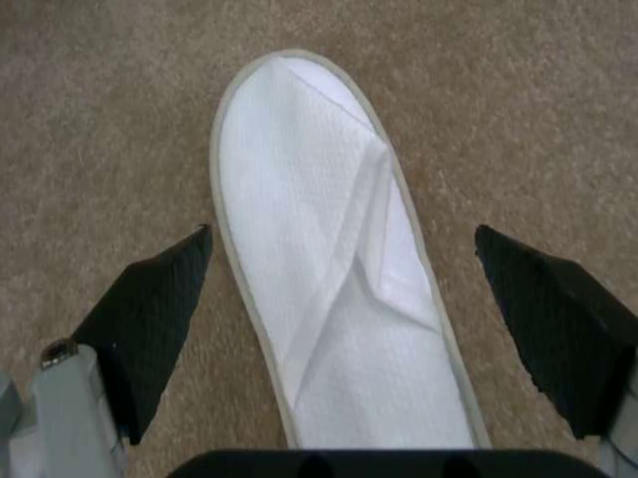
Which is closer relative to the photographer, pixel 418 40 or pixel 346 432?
pixel 346 432

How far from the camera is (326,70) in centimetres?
24.7

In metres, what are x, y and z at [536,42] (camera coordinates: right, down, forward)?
(0.171, -0.117, 0.254)

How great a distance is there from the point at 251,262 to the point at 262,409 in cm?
6.7

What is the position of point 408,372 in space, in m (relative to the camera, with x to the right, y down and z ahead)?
(0.048, 0.055, 0.176)

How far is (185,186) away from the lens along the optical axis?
232 mm

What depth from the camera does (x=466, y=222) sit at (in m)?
0.210

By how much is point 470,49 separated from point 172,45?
24.8cm

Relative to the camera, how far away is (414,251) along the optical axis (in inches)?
7.73

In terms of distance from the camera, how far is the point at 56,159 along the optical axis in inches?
9.67

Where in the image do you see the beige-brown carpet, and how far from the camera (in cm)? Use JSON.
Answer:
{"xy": [99, 132], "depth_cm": 25.1}

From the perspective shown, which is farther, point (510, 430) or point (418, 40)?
point (418, 40)

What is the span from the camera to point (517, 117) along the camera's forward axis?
234 mm

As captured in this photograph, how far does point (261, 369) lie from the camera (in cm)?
20.0

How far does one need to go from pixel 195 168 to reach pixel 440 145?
6.98 inches

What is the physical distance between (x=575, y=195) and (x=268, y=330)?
21.3 centimetres

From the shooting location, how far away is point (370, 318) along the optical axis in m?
0.183

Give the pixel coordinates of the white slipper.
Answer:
(339, 279)
